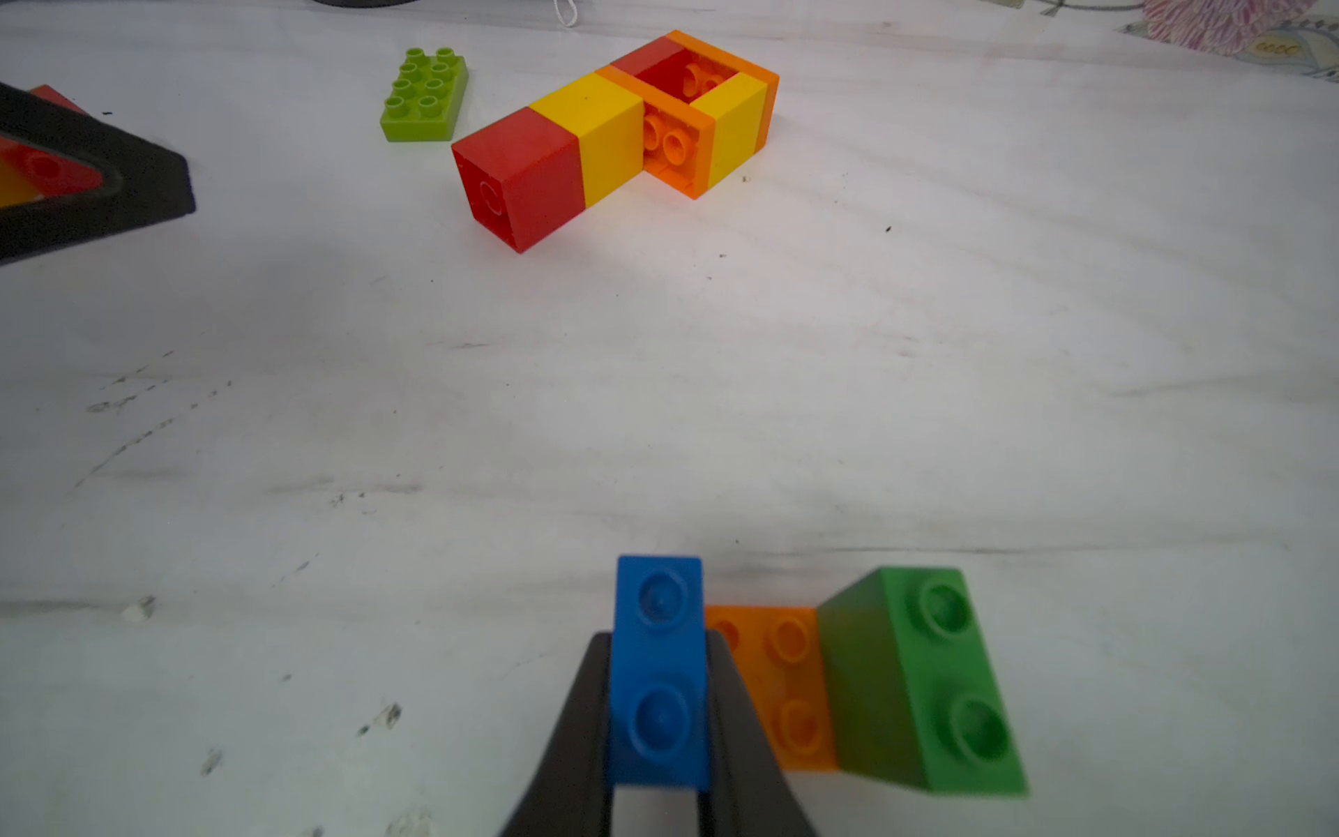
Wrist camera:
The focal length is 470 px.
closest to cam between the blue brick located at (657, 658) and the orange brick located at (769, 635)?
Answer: the blue brick
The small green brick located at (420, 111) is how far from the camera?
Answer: around 22.9 centimetres
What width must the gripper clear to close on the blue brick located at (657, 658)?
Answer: around 1.6 centimetres
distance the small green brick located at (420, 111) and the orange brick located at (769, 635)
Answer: around 26.0 centimetres
